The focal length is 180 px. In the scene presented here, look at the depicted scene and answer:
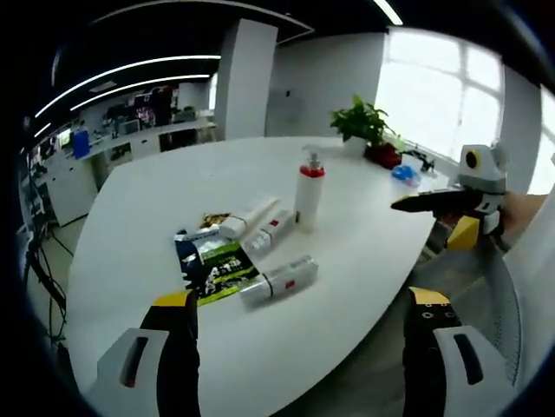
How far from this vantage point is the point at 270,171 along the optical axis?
643mm

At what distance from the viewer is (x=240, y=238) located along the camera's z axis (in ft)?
1.092

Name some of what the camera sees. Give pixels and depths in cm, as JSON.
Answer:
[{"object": "potted plant", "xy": [368, 130], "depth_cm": 87.7}, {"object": "white tabletop", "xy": [364, 252], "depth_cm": 33.9}]

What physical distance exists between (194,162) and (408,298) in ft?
2.643

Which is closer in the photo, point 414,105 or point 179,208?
point 179,208

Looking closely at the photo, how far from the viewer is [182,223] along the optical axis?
1.123 ft

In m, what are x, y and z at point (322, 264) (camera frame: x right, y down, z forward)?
(0.045, 0.085, 0.302)

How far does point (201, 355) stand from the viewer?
5.74 inches

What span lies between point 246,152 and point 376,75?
222.0cm

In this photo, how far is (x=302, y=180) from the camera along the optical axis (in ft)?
1.053

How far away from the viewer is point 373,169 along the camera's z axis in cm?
86.5

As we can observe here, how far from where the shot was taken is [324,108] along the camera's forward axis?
249.9 centimetres

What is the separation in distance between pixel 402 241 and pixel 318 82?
294.2 centimetres

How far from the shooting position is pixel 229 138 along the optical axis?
2.524 metres

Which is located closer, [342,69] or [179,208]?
[179,208]

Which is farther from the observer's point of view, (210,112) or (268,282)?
(210,112)

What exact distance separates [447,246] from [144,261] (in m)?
0.426

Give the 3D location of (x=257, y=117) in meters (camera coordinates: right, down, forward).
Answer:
(-0.621, -1.560, 2.642)
